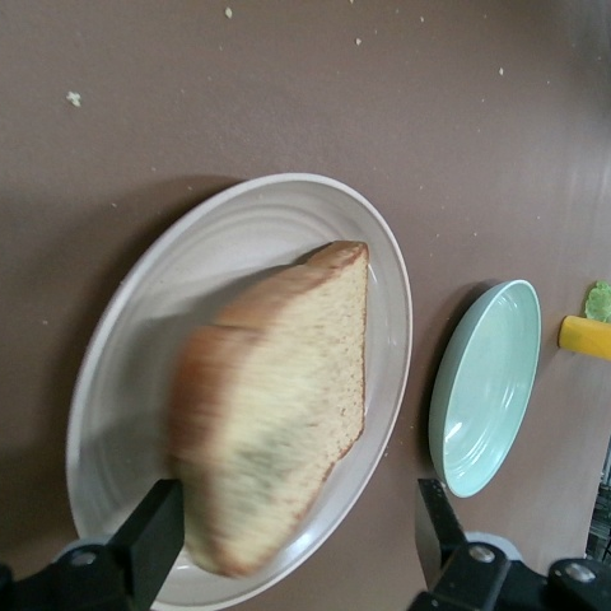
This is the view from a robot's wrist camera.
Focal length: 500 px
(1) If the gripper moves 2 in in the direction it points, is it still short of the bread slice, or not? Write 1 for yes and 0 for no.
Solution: 0
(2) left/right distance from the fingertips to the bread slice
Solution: 0.5 in to the left.
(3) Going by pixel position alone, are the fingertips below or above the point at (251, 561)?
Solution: Above.
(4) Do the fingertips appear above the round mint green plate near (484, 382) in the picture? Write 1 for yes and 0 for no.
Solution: 0.
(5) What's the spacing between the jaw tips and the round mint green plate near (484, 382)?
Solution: 13.8 in.
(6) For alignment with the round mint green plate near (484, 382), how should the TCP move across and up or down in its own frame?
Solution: 6.2 in to the right / 1.4 in down.
